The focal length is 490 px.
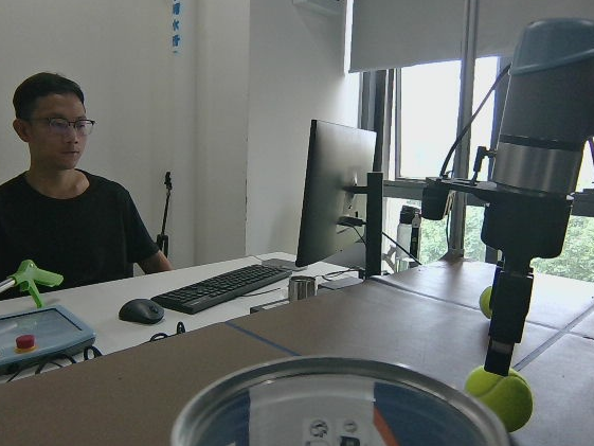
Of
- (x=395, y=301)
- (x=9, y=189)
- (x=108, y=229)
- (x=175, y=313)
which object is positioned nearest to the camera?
(x=395, y=301)

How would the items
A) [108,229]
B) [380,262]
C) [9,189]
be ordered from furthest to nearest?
[108,229] > [9,189] > [380,262]

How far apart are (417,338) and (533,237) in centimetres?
36.5

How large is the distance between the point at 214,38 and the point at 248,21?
24.3 cm

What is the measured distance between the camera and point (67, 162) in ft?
4.63

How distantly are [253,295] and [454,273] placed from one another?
513mm

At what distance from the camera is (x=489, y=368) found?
47.5 cm

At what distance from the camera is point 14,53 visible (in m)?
2.25

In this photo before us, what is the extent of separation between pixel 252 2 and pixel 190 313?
1723 mm

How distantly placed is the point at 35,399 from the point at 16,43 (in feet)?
7.29

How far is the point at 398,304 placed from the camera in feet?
3.07

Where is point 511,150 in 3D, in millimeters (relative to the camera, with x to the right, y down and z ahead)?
(194, -65, 445)

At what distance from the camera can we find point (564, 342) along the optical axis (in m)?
0.77

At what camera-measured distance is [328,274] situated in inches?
60.26

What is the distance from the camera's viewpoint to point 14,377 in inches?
30.87

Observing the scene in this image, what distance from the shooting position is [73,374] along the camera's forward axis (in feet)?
2.00

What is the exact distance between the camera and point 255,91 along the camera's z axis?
240.7cm

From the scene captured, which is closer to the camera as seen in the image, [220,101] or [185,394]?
[185,394]

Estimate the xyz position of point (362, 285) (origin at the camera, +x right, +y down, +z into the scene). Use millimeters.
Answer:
(140, 133, 1055)

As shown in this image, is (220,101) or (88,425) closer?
(88,425)

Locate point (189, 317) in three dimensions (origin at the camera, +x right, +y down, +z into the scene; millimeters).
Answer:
(-245, 214, 1120)

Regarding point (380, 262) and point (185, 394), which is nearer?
point (185, 394)

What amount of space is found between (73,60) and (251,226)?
1213 mm
